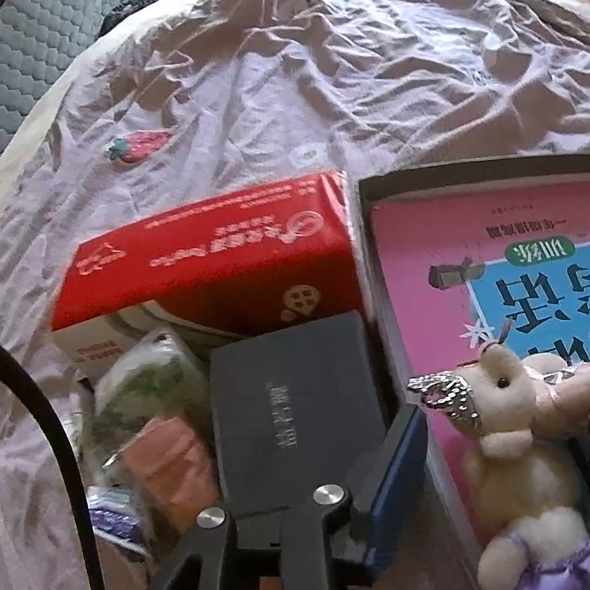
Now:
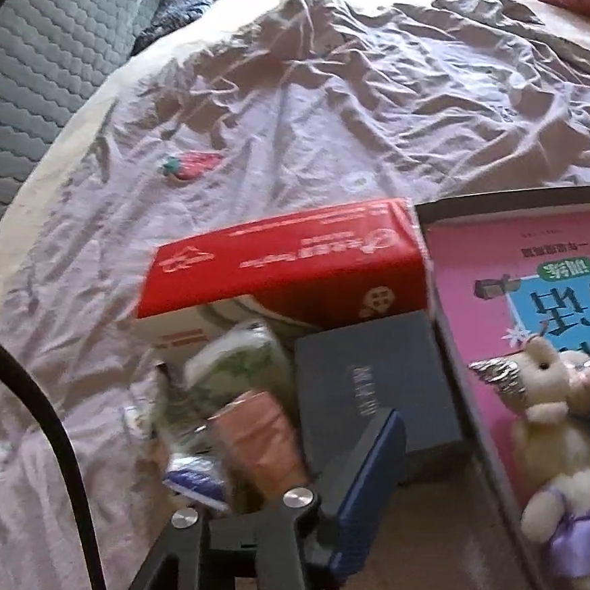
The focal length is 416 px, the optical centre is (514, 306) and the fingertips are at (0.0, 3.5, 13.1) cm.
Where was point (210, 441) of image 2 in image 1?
[120, 477]
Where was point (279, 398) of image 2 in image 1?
[192, 423]
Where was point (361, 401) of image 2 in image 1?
[279, 428]
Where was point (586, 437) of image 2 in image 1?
[557, 467]
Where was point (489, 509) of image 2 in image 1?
[445, 544]
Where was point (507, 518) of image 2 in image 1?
[464, 559]
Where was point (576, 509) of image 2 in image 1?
[542, 560]
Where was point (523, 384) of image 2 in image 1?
[476, 408]
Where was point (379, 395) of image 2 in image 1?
[297, 421]
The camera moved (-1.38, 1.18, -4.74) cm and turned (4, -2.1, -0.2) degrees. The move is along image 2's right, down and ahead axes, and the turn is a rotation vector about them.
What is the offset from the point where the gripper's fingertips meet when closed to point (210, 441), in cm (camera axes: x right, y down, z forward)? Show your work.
In image 1: (120, 477)
Lens distortion: too large to triangulate
Depth by eye ≈ 15.3 cm
Right of the camera ≈ -14.6 cm
Down from the camera ≈ 6.5 cm
From the fingertips = (right, down, depth) - fingertips = (-14.6, 6.5, 15.3) - (0.0, 3.5, 13.1) = (-14.6, 3.0, 2.2) cm
Would the fingertips close on that exact spot? no
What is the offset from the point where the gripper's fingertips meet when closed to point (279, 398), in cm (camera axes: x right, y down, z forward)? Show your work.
In image 1: (192, 423)
Lens distortion: too large to triangulate
Depth by eye ≈ 19.5 cm
Right of the camera ≈ -12.7 cm
Down from the camera ≈ 4.9 cm
From the fingertips = (right, down, depth) - fingertips = (-12.7, 4.9, 19.5) - (0.0, 3.5, 13.1) = (-12.7, 1.4, 6.4) cm
Would the fingertips close on that exact spot? no
